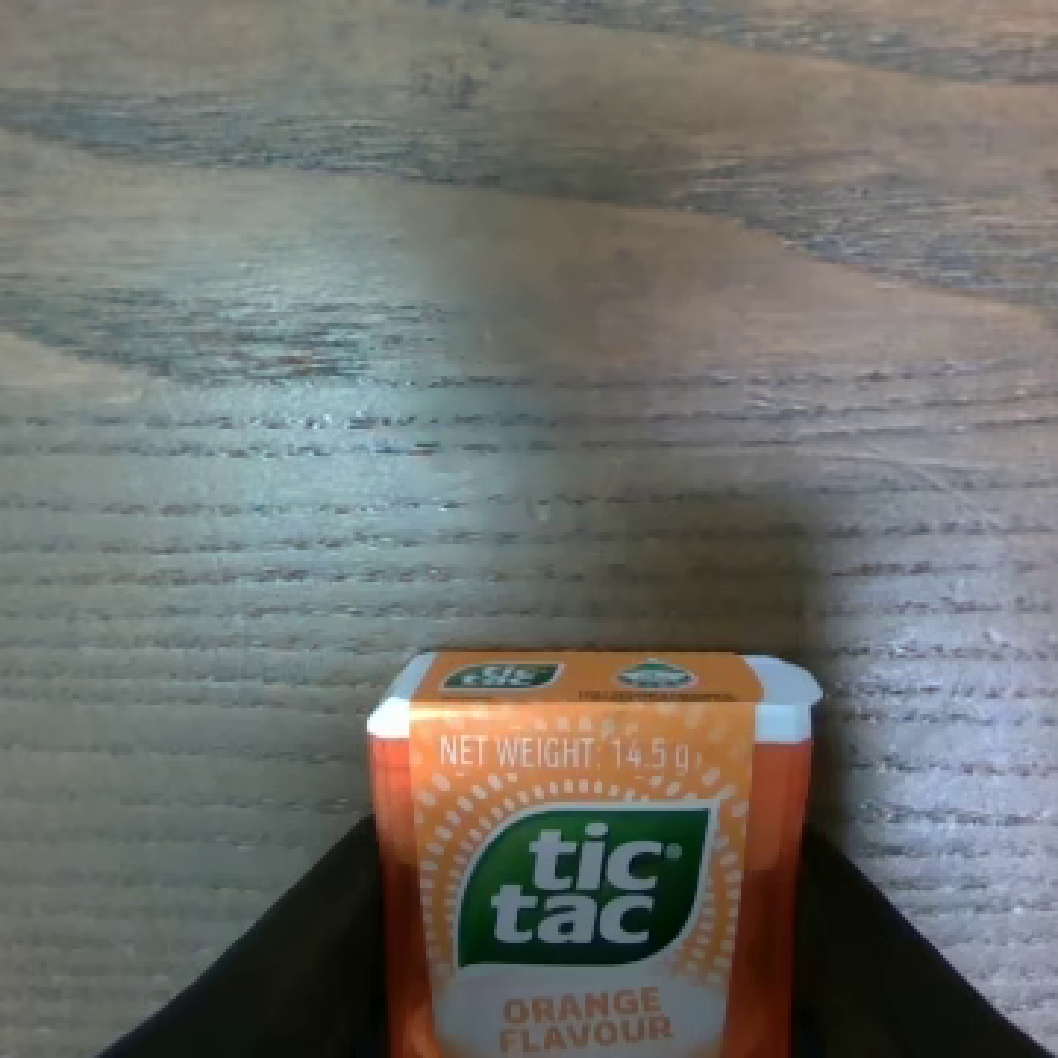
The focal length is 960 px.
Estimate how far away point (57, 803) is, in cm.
9.6
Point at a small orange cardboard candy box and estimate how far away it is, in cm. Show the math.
Pixel: (586, 774)
Edge pixels: (383, 855), (797, 855)
Size in pixels = 797 - 383 = 414 px
True size ≈ 3.4 cm
Depth = focal length * true size / size in pixels = 960 * 3.4 / 414 = 7.9 cm
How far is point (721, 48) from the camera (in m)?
0.09
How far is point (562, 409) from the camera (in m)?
0.09
